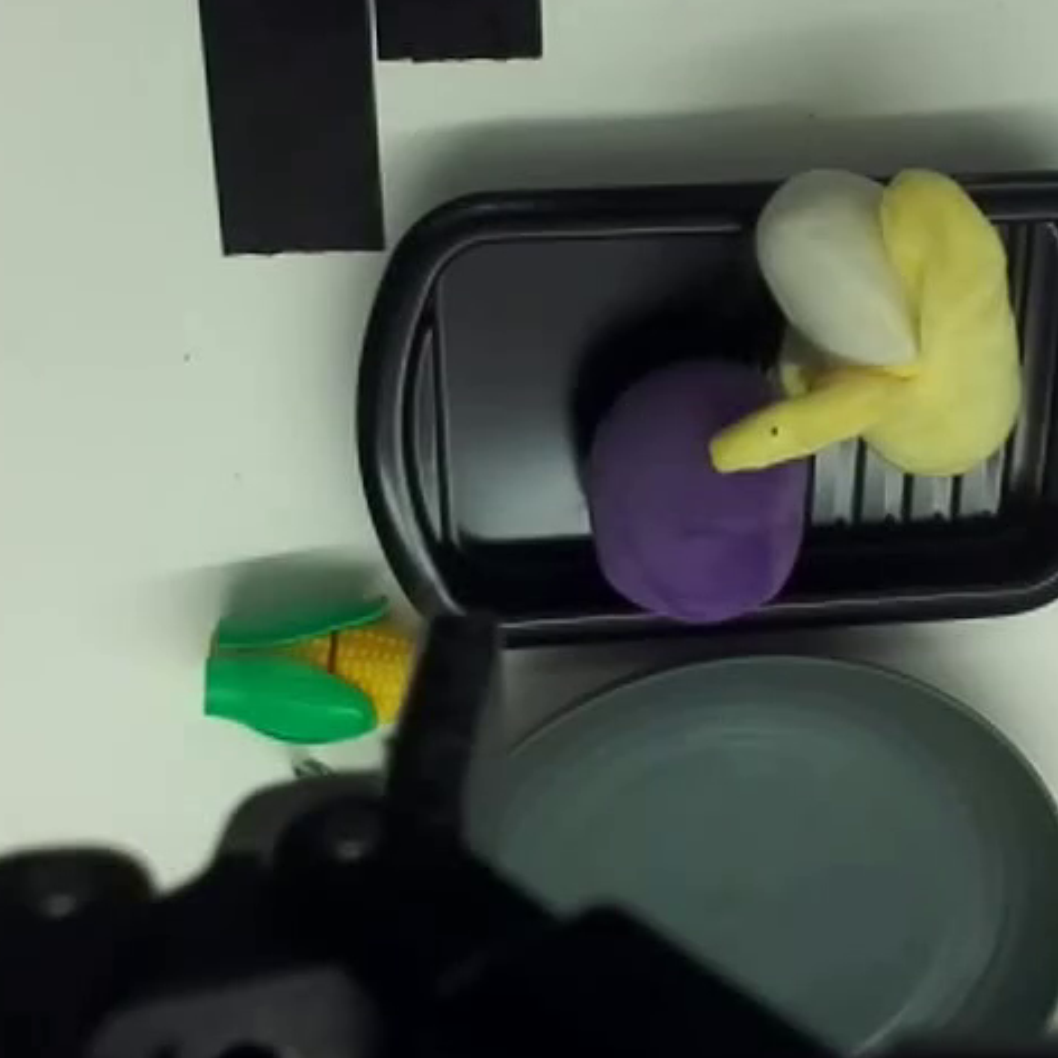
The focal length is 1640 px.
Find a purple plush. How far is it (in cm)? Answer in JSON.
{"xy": [698, 530], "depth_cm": 48.7}
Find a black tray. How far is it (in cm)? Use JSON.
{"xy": [559, 290], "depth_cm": 51.5}
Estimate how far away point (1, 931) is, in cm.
10.3
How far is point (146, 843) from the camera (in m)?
0.589
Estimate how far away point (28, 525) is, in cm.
53.6
